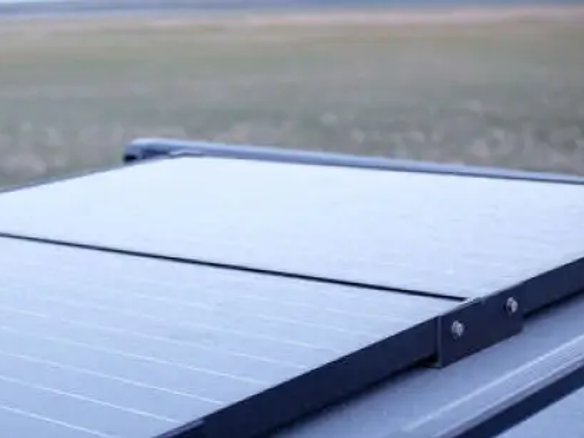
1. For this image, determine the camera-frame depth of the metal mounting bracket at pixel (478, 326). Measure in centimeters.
190
